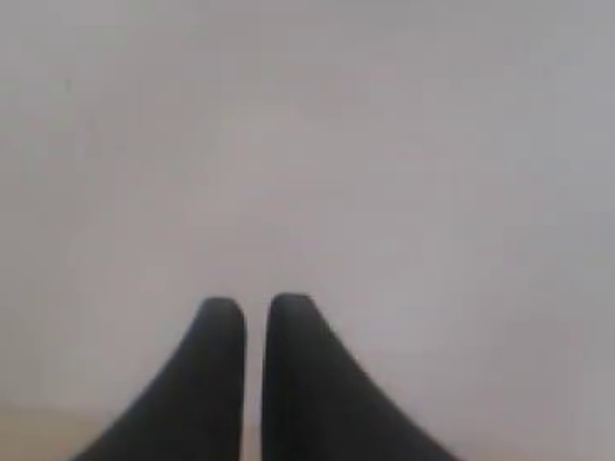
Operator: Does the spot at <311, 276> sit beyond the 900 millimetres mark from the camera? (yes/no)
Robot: No
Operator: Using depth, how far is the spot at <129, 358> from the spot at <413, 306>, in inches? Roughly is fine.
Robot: 10 inches
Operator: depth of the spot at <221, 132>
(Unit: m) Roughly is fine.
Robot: 0.57 metres
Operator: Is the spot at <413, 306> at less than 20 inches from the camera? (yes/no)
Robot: No
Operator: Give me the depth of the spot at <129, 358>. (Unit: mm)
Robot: 704 millimetres
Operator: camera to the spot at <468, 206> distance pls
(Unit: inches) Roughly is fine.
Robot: 24 inches
